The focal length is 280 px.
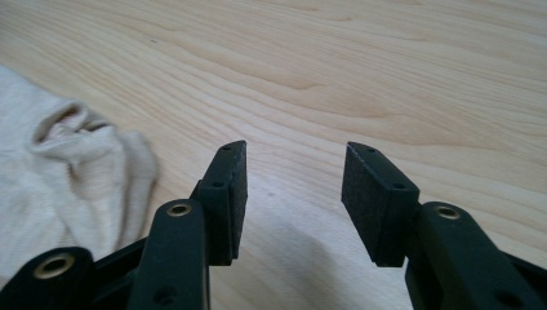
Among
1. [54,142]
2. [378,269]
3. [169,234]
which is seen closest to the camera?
[169,234]

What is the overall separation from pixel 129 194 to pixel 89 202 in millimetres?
17

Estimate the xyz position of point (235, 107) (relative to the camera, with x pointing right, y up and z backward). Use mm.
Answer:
(-23, 30, -177)

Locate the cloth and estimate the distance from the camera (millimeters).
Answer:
(66, 175), 134 millimeters

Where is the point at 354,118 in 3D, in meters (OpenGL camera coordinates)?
(0.050, 0.023, -0.172)

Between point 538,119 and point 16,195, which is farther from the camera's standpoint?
point 538,119

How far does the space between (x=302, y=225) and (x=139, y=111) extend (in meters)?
0.122

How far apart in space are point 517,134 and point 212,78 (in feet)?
0.635

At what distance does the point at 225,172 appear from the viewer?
81 millimetres

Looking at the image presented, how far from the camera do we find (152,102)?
180mm

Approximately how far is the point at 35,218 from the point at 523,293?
0.166 metres

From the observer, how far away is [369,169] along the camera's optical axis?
8.3 cm

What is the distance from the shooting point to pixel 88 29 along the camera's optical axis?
233mm

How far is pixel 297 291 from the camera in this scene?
0.371 feet

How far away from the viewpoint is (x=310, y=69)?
201 millimetres

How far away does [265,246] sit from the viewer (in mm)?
124

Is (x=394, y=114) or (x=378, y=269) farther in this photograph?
(x=394, y=114)

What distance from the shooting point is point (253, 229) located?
0.423 feet
